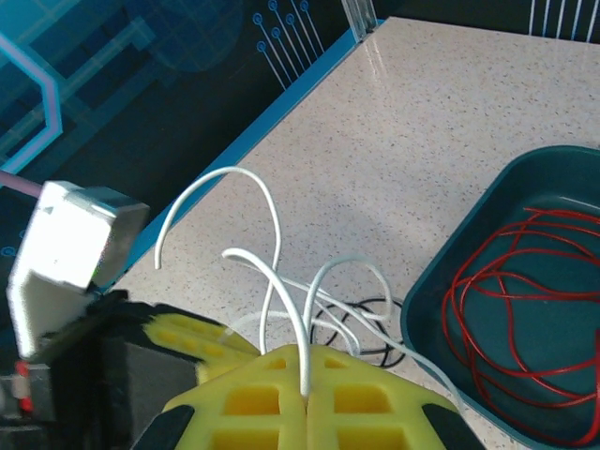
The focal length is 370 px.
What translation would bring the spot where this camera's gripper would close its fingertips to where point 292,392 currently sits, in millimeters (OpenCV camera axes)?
(-3, -4, -25)

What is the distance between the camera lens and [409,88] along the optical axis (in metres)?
0.55

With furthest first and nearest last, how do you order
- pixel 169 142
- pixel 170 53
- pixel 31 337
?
pixel 169 142 > pixel 170 53 > pixel 31 337

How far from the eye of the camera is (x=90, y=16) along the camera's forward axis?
1.553 ft

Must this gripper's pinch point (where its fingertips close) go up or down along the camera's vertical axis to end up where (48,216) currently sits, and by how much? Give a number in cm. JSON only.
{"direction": "up", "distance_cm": 4.0}

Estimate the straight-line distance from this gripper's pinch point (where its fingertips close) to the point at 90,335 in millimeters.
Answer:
121

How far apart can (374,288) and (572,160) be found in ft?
0.73

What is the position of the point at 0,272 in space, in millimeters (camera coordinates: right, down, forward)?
(-460, 67, 555)

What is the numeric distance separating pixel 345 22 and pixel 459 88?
32.5 cm

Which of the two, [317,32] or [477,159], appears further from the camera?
[317,32]

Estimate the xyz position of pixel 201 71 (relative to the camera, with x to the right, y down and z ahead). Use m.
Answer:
(-0.163, -0.256, 0.595)

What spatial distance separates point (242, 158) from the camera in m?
0.65

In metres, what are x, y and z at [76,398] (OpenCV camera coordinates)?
(-0.094, 0.071, 0.152)

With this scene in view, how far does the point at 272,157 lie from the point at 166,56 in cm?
21.8

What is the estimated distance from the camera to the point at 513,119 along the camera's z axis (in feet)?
1.47

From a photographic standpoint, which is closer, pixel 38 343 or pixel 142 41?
pixel 38 343

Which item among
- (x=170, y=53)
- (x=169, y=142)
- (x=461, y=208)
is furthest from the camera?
(x=169, y=142)

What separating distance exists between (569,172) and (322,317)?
0.939ft

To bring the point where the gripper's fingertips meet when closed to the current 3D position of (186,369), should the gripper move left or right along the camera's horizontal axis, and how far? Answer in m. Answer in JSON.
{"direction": "left", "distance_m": 0.053}

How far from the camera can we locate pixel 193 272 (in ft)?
1.77

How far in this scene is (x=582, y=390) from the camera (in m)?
0.28

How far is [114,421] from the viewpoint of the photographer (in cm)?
16.7

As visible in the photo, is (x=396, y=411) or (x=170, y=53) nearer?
(x=396, y=411)

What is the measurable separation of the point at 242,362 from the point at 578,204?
0.36 metres

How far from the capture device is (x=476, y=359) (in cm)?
32.7

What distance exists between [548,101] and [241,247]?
435 millimetres

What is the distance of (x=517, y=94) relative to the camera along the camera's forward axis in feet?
1.53
